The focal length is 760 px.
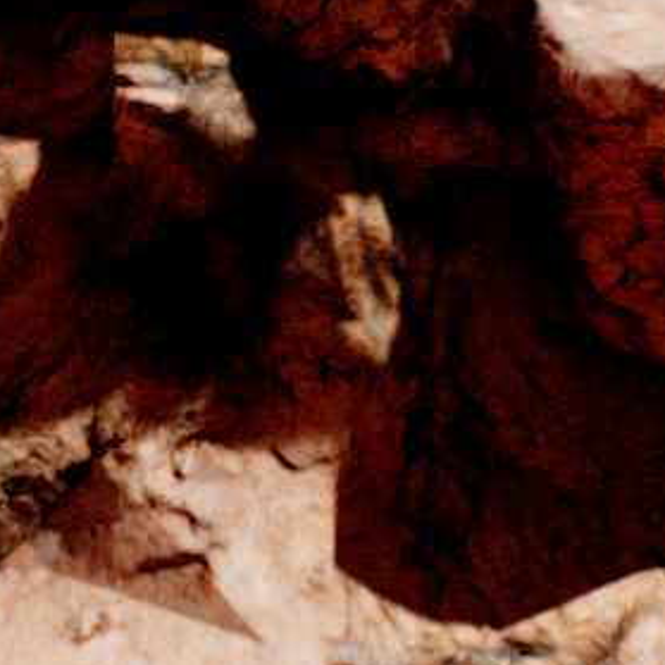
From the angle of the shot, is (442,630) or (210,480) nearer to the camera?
(442,630)

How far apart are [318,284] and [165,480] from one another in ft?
14.4

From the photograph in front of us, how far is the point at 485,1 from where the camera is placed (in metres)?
14.8

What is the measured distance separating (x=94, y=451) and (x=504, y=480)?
23.9 ft

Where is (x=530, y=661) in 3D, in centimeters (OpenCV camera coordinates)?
(288, 472, 1259)

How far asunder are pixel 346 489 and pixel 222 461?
225cm

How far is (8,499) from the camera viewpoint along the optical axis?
1377cm

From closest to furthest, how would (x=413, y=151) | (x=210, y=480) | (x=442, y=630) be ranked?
(x=442, y=630), (x=210, y=480), (x=413, y=151)

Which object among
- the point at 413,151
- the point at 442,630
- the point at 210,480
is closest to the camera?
the point at 442,630

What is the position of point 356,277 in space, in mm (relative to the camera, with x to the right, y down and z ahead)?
(413, -1110, 14315)

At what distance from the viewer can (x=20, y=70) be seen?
51.4 feet

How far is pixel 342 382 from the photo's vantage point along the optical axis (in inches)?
566

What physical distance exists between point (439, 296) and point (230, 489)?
527 centimetres

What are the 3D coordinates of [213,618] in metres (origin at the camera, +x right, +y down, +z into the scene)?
(-1.97, 4.44, 13.11)

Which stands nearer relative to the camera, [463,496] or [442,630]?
[442,630]

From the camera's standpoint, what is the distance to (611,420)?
15073 mm

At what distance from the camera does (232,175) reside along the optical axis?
14074 millimetres

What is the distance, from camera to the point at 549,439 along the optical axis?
47.8 feet

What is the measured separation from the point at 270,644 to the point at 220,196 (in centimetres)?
754

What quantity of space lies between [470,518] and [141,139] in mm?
9082

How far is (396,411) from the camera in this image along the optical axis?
14.3 metres

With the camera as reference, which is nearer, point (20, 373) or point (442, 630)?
point (442, 630)

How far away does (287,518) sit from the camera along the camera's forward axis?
45.1 feet
